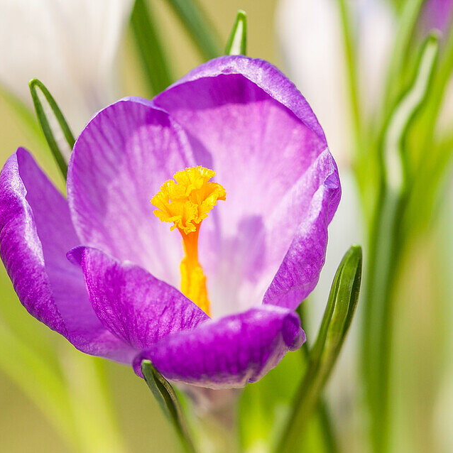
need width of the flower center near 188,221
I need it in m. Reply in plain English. The real width of the flower center near 188,221 is roughly 0.009 m.
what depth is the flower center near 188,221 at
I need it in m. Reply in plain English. Measured from the camera, the flower center near 188,221 is 0.156 m away.
